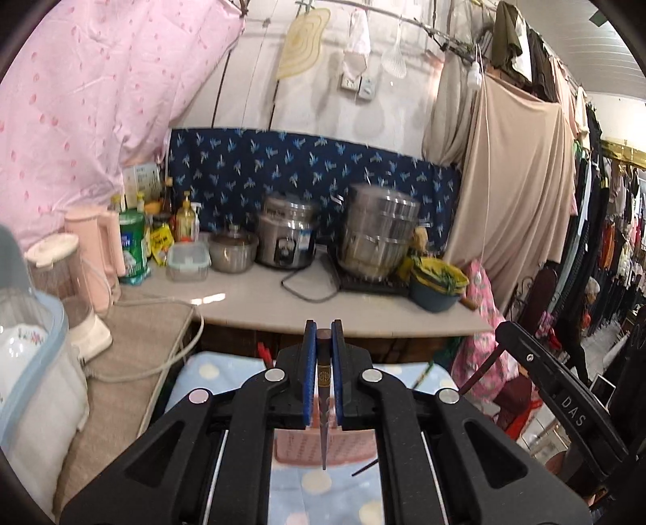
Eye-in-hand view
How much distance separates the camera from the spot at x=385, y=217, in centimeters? 78.8 cm
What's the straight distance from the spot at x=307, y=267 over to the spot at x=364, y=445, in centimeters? 75.5 cm
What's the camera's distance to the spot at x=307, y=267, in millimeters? 1006 mm
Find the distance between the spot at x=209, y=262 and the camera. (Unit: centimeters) 73.5 cm
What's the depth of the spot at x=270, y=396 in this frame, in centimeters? 6.9 cm
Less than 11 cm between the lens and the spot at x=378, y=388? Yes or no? yes
